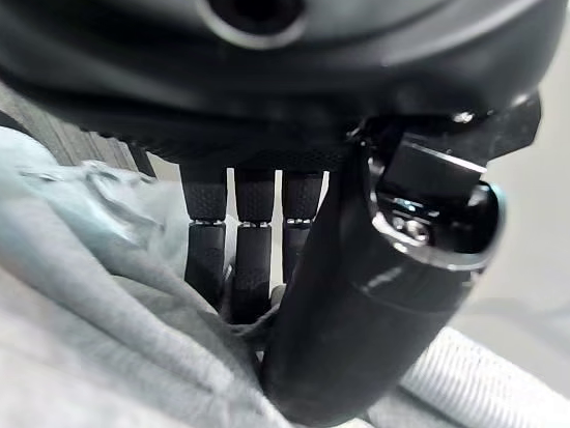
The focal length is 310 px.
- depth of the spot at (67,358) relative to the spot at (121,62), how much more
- ~39 millimetres
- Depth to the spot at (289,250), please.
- ~136 millimetres
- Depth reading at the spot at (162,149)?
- ~79 millimetres
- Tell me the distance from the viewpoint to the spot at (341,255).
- ~66 millimetres
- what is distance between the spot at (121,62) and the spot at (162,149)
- ~31 millimetres
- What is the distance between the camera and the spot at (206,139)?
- ~69 millimetres
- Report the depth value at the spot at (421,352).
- ~74 millimetres
